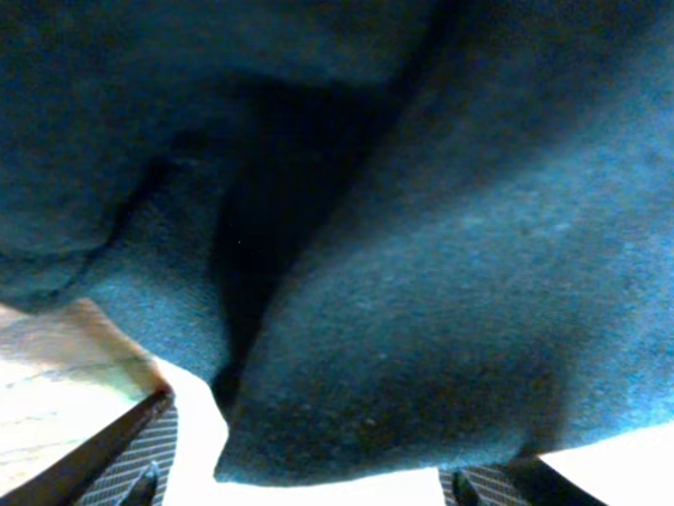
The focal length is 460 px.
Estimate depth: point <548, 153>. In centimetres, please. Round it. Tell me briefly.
Approximately 6 centimeters.

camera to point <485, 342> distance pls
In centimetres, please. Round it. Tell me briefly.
Close to 7 centimeters.

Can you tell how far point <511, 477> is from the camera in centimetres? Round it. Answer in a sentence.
That's 6 centimeters.

